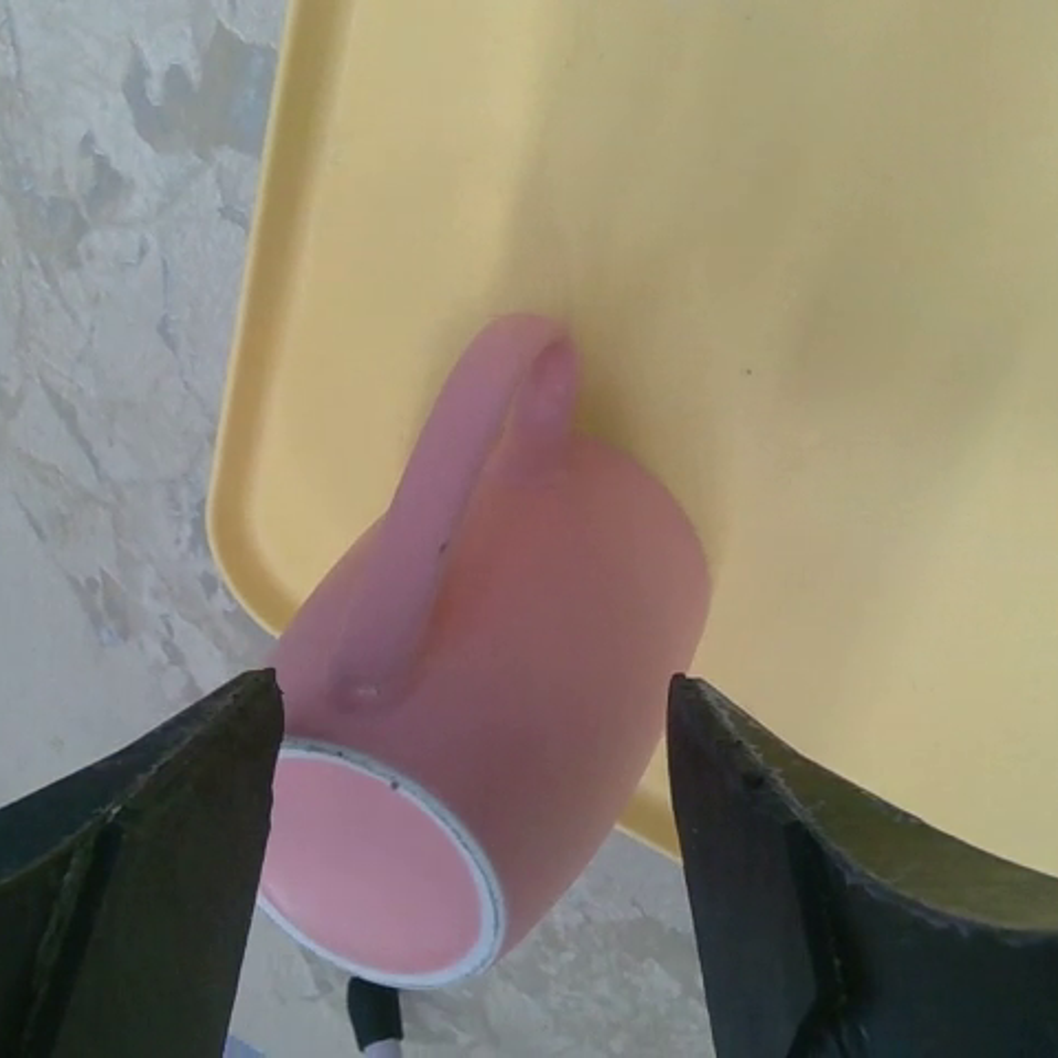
**Question:** Figure out the length of the pink mug seen at (486,644). Reply in plain English.
**Answer:** In the real world, the longest dimension of the pink mug seen at (486,644) is about 11.9 cm.

